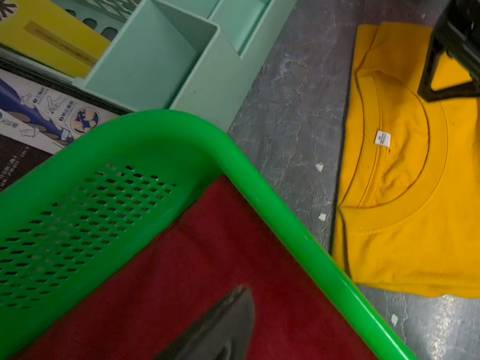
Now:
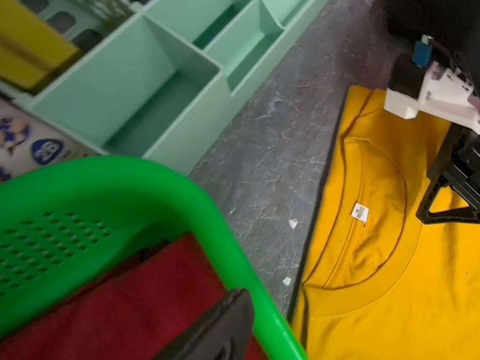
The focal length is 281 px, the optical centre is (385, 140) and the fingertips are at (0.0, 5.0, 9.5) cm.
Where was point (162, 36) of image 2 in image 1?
[171, 15]
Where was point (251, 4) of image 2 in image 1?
out of view
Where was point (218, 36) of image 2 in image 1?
[218, 5]
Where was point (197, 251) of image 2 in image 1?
[232, 189]
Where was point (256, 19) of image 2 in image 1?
out of view
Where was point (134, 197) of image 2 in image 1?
[171, 147]
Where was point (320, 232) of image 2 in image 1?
[348, 161]
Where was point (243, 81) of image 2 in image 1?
[249, 43]
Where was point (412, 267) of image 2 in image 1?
[443, 184]
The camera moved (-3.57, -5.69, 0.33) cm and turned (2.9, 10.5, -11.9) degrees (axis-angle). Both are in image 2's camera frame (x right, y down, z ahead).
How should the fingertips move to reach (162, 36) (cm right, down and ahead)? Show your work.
In image 1: (171, 15)
Lens distortion: small
Without the rotation = (171, 15) rotated by (-2.9, -10.5, 11.9) degrees = (120, -40)
Parallax in y = -40 − 36 = -76 px
Pixels from centre = -40 − 140 = -180 px
Depth = (focal length × move down − pixels from centre × move ahead) / parallax = (281 × (-5.69) − (-180) × 0.33) / (-76) = (-1598.89 − (-59.4)) / (-76) = -1539.49 / (-76) = 20.3 cm
Right of the camera ≈ -16.2 cm
Down from the camera ≈ -7.1 cm
From the fingertips = (right, down, depth) − fingertips = (-16.2, -7.1, 20.3) − (0.0, 5.0, 9.5) = (-16.2, -12.1, 10.8) cm
Between the fingers? no
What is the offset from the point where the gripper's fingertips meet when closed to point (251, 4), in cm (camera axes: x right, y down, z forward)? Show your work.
In image 1: out of view, so can't triangulate
Depth ≈ 24.6 cm
Right of the camera ≈ -11.8 cm
Down from the camera ≈ -11.2 cm
From the fingertips = (right, down, depth) − fingertips = (-11.8, -11.2, 24.6) − (0.0, 5.0, 9.5) = (-11.8, -16.2, 15.1) cm
Between the fingers? no
